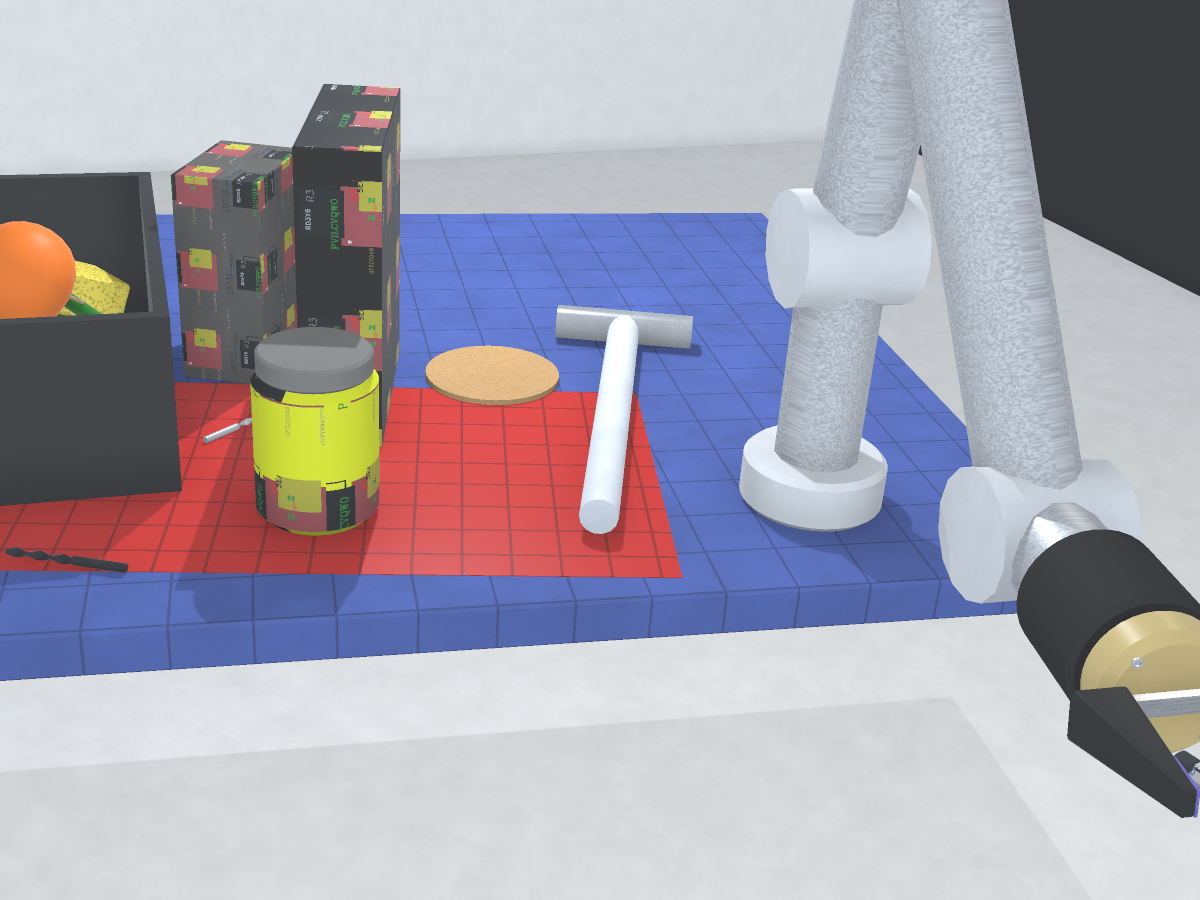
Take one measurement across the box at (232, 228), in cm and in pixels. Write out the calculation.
Physical span ≈ 17.8 cm
Edges: (230, 141), (238, 382)
Apparent span = √((238 − 230)² + (382 − 141)²) = 241 px
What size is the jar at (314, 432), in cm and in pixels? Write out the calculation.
Physical span ≈ 12.6 cm
Edges: (314, 327), (314, 534)
Apparent span = 534 − 327 = 207 px
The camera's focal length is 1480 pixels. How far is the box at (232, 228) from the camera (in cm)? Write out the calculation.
Distance = focal length × physical span ÷ apparent span = 1480 × 17.8 ÷ 241 = 109.3 cm
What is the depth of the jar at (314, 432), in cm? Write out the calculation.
Distance = focal length × physical span ÷ apparent span = 1480 × 12.6 ÷ 207 = 90.1 cm
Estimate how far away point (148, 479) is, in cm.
93.7
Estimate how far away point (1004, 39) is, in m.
0.764
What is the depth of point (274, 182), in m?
1.059
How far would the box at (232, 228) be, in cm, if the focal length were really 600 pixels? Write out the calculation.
Distance = focal length × physical span ÷ apparent span = 600 × 17.8 ÷ 241 = 44.3 cm
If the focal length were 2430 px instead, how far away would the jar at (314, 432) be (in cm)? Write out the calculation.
Distance = focal length × physical span ÷ apparent span = 2430 × 12.6 ÷ 207 = 147.9 cm
